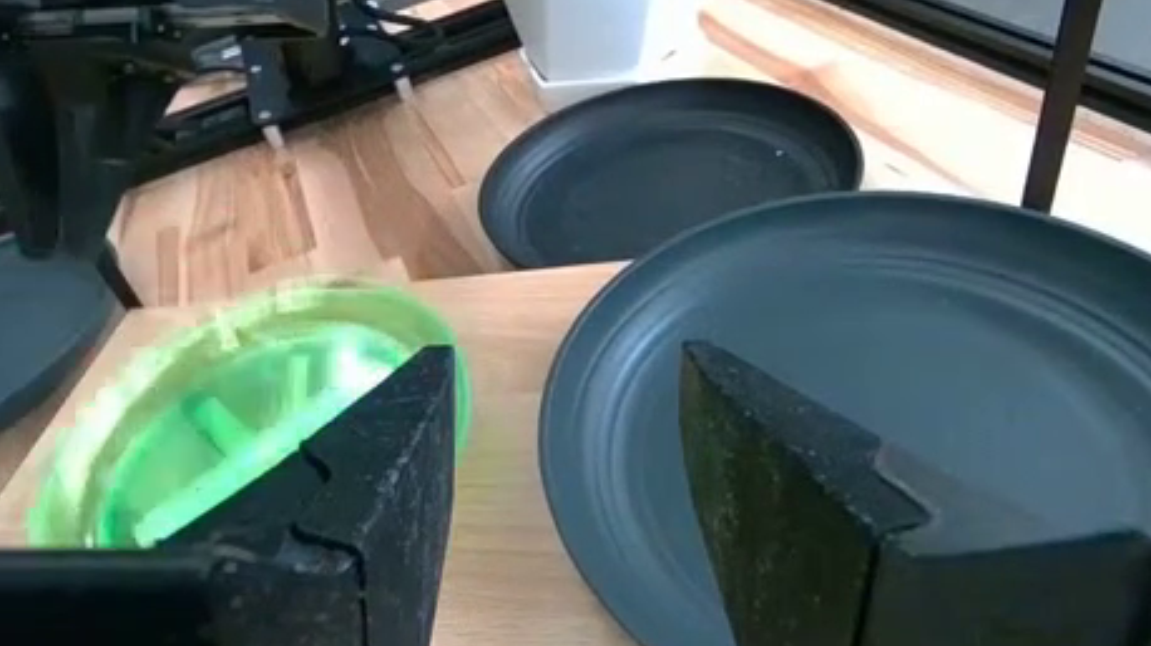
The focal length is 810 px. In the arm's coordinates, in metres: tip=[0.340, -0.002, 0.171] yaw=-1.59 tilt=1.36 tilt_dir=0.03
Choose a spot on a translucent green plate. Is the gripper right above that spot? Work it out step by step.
Translucent green plate: pixel (212, 408)
Spot straight below the gripper: below the picture
Error right in the picture ≈ -0.161 m
Error up in the picture ≈ 0.157 m
Picture right, in the arm's axes = (cos(yaw), sin(yaw)) = (cos(-1.59), sin(-1.59)) = (-0.019, -1.000)
Picture up, in the arm's axes = (-sin(yaw), cos(yaw)) = (1.000, -0.019)
Move = error right × picture right + error up × picture up = -0.161 × (-0.019, -1.000) + 0.157 × (1.000, -0.019) = (0.160, 0.158) m
Goal = tip + move = (0.340, -0.002) + (0.160, 0.158) = (0.500, 0.156) m
Distance to move = √(0.160² + 0.158²) = 0.225 m
Lined up (within 0.02 m)? 0.225 ≥ 0.02, so no
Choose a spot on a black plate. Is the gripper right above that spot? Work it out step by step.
Black plate: pixel (669, 152)
Spot straight below the gripper: below the picture
Error right in the picture ≈ 0.055 m
Error up in the picture ≈ 0.350 m
Picture right, in the arm's axes = (cos(yaw), sin(yaw)) = (cos(-1.59), sin(-1.59)) = (-0.019, -1.000)
Picture up, in the arm's axes = (-sin(yaw), cos(yaw)) = (1.000, -0.019)
Move = error right × picture right + error up × picture up = 0.055 × (-0.019, -1.000) + 0.350 × (1.000, -0.019) = (0.349, -0.062) m
Goal = tip + move = (0.340, -0.002) + (0.349, -0.062) = (0.689, -0.064) m
Distance to move = √(0.349² + (-0.062)²) = 0.354 m
Lined up (within 0.02 m)? 0.354 ≥ 0.02, so no
